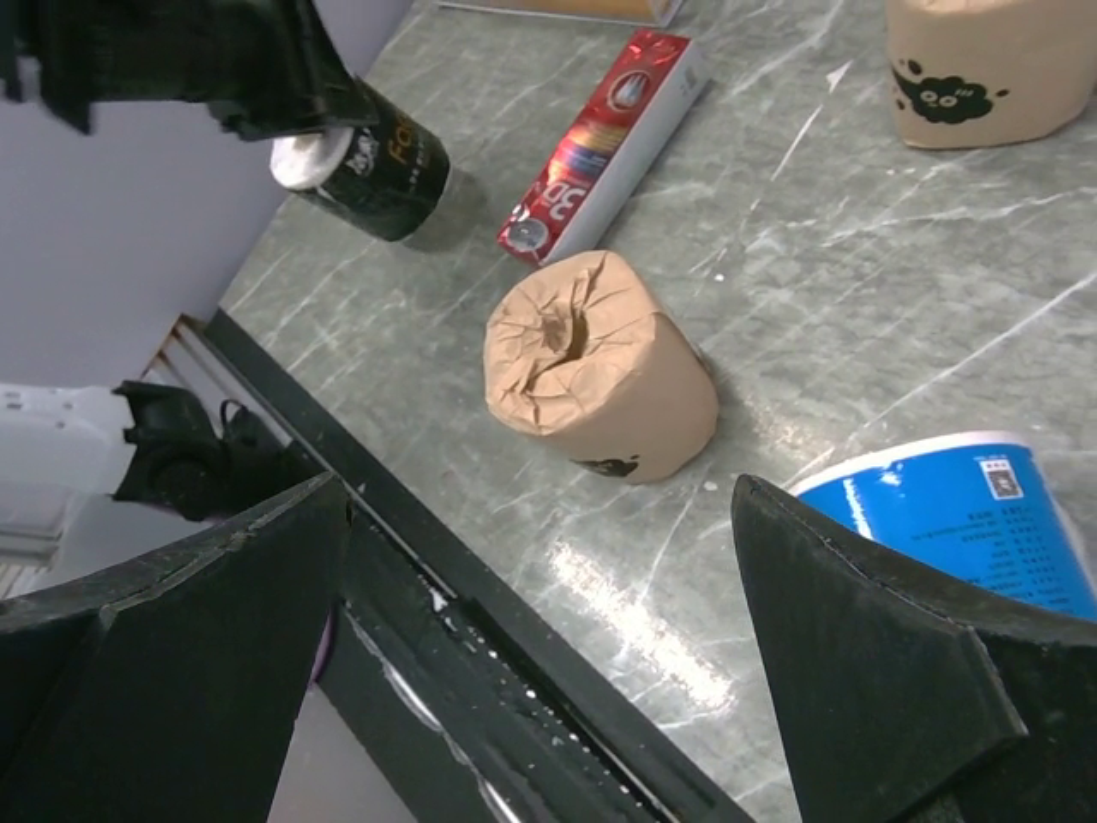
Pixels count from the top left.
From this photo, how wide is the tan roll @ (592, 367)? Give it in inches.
Roughly 3.8in.
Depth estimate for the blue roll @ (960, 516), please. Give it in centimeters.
Roughly 25.4cm.
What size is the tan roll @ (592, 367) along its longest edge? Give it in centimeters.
Roughly 14.8cm.
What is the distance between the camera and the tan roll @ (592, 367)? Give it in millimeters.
Roughly 340mm.
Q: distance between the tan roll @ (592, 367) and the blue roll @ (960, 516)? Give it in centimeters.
Roughly 17.3cm.
